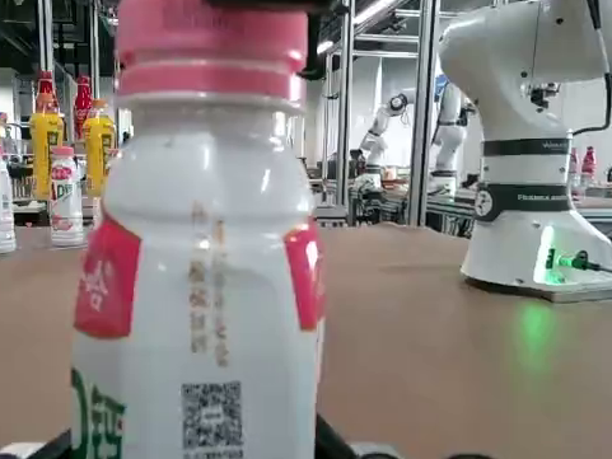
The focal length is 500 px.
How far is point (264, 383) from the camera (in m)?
0.10
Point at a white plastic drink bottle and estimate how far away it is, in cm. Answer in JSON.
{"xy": [200, 313], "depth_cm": 9.5}
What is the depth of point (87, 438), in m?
0.10
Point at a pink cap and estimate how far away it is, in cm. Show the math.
Location: (233, 50)
Edge pixels: (117, 36), (305, 40)
Apparent size = √((305 - 117)² + (40 - 36)²) = 188 px
Actual size ≈ 4.0 cm
Depth = focal length · actual size / apparent size = 500 · 4.0 / 188 = 10.6 cm
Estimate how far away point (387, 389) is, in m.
0.38
